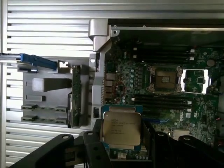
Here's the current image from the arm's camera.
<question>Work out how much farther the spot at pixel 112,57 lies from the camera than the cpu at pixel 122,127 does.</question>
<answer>By about 25.6 centimetres.</answer>
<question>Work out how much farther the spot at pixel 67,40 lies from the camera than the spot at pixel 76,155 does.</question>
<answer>By about 32.7 centimetres.</answer>
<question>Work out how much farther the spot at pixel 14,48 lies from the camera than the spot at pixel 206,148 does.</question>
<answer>By about 36.3 centimetres.</answer>
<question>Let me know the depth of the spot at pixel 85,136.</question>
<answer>That's 10.2 centimetres.</answer>
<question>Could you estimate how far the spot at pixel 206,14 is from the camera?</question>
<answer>Depth: 37.5 centimetres.</answer>
